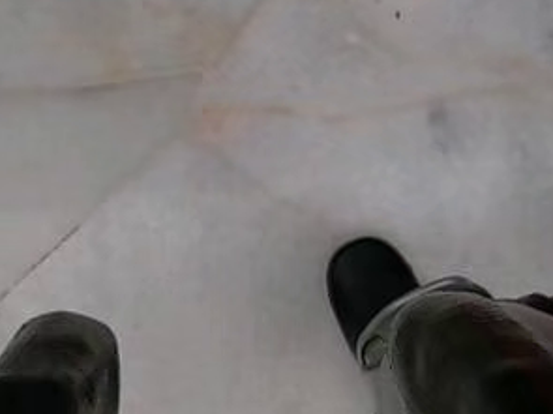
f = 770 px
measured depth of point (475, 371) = 8 centimetres
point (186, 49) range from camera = 65 centimetres
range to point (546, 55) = 65 centimetres
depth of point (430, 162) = 65 centimetres
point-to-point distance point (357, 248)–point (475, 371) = 55 centimetres
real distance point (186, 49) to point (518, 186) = 29 centimetres
